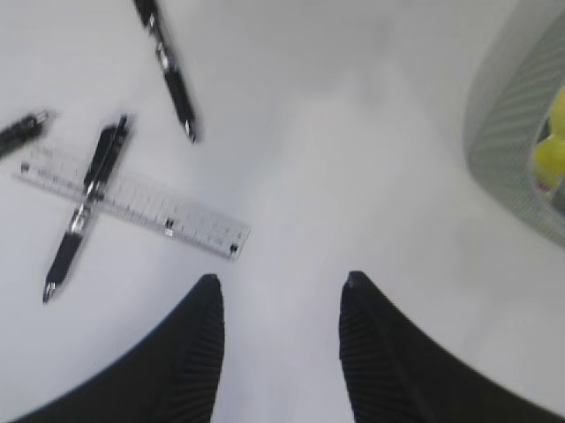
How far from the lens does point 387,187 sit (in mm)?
330

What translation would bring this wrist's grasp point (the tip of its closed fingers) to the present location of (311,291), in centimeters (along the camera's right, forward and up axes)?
(2.2, 20.6, -4.7)

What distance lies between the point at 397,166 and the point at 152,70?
0.193 m

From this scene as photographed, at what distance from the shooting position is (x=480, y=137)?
32.1 cm

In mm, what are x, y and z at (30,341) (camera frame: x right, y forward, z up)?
(-179, 308, -104)

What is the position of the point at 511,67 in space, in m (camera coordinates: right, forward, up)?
(0.176, 0.338, 0.099)

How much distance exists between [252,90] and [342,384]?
0.233 meters

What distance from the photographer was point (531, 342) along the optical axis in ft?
1.140

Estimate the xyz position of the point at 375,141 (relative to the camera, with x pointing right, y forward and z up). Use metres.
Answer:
(0.069, 0.328, 0.041)

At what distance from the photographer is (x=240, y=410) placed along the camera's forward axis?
32.7 cm

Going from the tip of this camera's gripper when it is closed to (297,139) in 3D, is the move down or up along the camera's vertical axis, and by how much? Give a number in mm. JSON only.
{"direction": "up", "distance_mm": 67}

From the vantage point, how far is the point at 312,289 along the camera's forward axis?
32.7 centimetres

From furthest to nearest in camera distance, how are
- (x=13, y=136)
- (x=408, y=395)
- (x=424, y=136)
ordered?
(x=424, y=136)
(x=13, y=136)
(x=408, y=395)

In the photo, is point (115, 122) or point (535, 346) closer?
point (115, 122)

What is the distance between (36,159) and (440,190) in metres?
0.294

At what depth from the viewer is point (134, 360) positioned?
0.077m

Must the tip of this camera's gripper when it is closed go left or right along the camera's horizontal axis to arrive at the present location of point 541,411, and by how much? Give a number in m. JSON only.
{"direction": "right", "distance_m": 0.036}

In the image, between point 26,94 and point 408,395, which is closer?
point 408,395

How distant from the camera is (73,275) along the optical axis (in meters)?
0.309

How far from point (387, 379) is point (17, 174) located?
30.7 centimetres

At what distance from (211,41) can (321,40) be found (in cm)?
8.1

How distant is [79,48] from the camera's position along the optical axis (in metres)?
0.304

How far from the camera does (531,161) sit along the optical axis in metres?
0.243

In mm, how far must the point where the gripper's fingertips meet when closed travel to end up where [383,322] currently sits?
39

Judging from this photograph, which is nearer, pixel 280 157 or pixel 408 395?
pixel 408 395

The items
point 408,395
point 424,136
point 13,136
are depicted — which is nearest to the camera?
point 408,395

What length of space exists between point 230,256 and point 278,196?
0.188 ft
